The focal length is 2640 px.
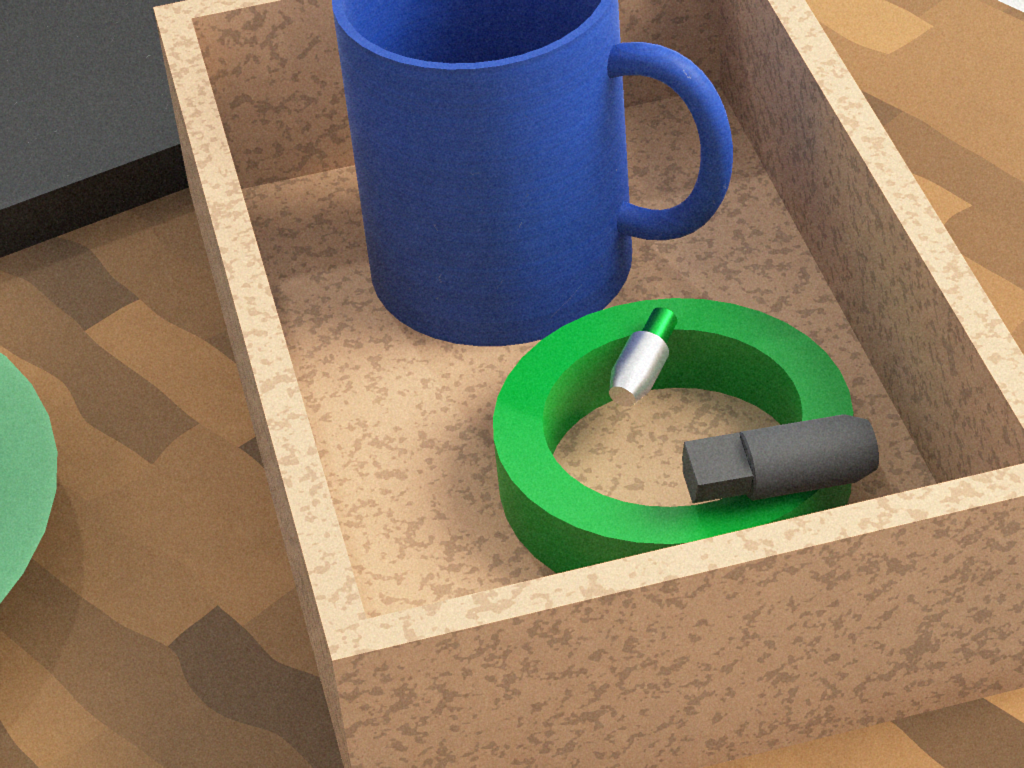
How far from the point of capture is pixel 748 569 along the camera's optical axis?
0.661 meters

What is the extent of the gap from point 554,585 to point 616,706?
44 millimetres

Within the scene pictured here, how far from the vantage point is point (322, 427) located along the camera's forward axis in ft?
2.669

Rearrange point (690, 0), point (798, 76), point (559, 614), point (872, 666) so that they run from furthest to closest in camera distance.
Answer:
point (690, 0) → point (798, 76) → point (872, 666) → point (559, 614)

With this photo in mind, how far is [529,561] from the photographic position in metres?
0.764

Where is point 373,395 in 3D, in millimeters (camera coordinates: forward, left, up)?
(823, 43, -4)

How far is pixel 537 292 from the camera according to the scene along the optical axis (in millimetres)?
823

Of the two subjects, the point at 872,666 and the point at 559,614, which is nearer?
the point at 559,614

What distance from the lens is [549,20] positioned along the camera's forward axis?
84.5 centimetres

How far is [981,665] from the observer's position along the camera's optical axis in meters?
0.708

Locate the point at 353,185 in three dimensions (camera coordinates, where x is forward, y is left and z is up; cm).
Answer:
(90.3, 5.4, 6.8)

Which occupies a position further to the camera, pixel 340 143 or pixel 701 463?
pixel 340 143

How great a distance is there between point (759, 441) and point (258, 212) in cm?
23.7

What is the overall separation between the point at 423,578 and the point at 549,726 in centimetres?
9.5

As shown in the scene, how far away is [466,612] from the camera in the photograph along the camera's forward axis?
0.653m

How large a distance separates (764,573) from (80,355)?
0.283 meters

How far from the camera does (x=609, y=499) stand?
747mm
